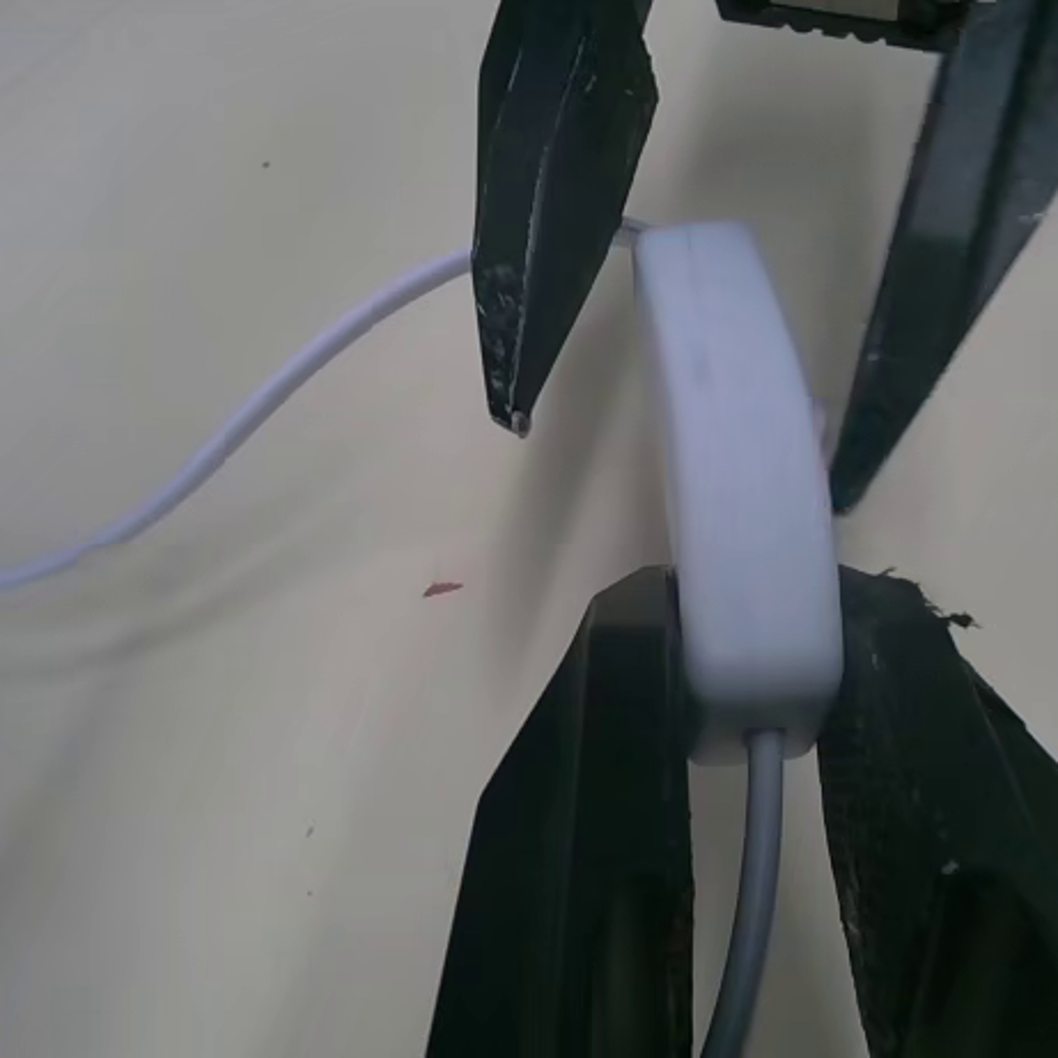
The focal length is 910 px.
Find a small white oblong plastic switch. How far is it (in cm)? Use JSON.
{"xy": [740, 439], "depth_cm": 8.1}
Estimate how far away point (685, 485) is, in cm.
7.9
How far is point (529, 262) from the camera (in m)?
0.103
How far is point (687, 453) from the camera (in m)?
0.080
